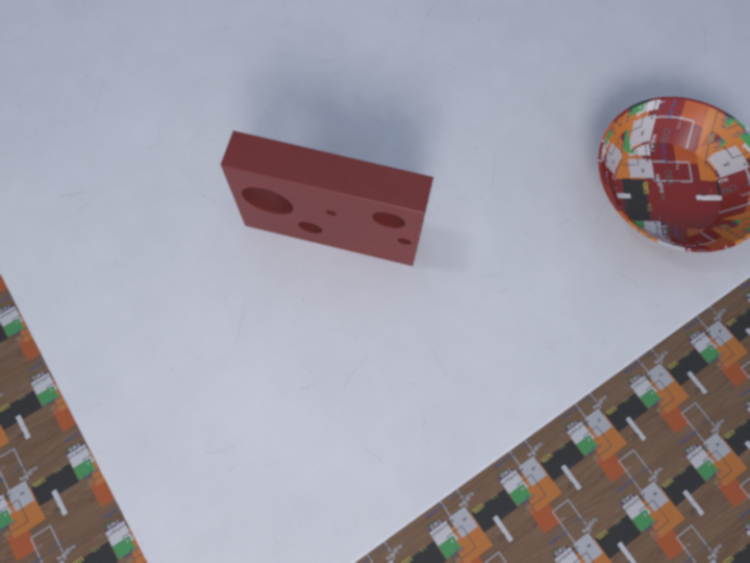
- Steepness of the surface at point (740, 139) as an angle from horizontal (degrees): 56
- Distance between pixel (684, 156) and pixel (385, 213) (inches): 11
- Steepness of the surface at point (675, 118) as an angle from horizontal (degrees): 53
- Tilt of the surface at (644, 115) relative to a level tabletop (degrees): 54
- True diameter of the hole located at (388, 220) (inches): 1
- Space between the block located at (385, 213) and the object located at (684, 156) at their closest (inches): 6
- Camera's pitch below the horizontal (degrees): 71
